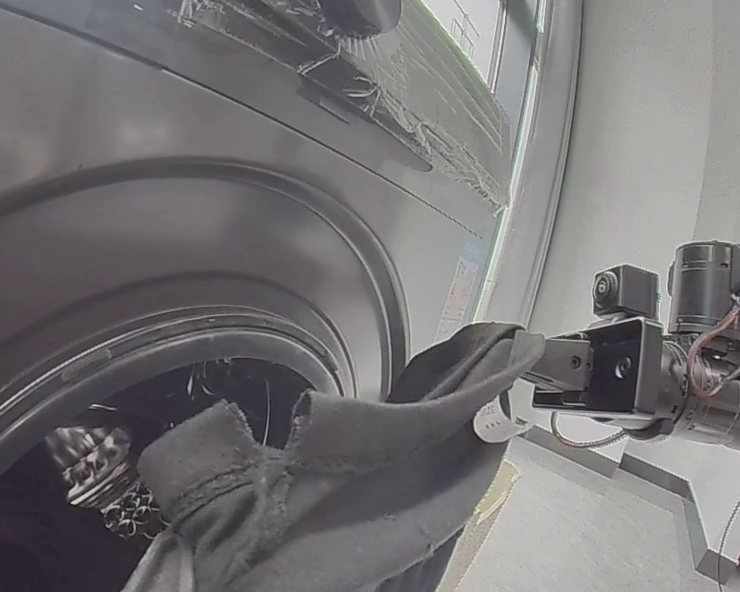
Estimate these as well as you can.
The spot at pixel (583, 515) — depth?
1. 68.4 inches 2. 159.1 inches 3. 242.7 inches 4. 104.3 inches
1

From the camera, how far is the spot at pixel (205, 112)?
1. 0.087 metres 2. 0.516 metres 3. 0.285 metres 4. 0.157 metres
4

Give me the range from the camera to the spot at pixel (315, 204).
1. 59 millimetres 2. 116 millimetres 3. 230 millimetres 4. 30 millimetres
3

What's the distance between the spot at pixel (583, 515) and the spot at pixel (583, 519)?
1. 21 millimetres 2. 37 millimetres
2

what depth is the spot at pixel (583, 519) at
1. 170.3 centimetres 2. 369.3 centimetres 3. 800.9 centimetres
1

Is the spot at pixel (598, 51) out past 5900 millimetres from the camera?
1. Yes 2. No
2

